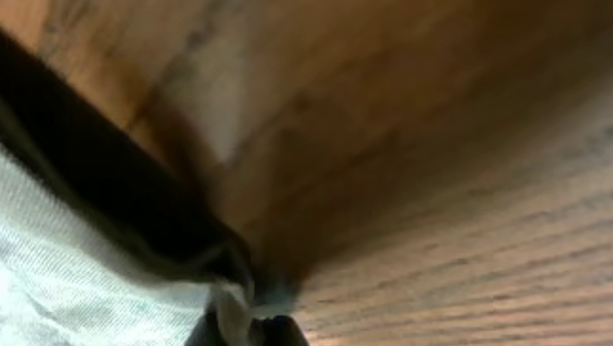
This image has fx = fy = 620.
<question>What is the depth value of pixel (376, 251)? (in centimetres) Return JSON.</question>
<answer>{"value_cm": 7.2}</answer>
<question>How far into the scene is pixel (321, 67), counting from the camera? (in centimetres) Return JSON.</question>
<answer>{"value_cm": 4.6}</answer>
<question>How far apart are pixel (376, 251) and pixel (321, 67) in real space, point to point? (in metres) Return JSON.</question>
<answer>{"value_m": 0.031}</answer>
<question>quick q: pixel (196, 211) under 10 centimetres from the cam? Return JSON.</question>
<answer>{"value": true}</answer>
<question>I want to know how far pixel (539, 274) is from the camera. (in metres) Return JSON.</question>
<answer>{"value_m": 0.067}</answer>
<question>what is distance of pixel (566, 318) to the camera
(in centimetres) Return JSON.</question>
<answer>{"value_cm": 7.4}</answer>
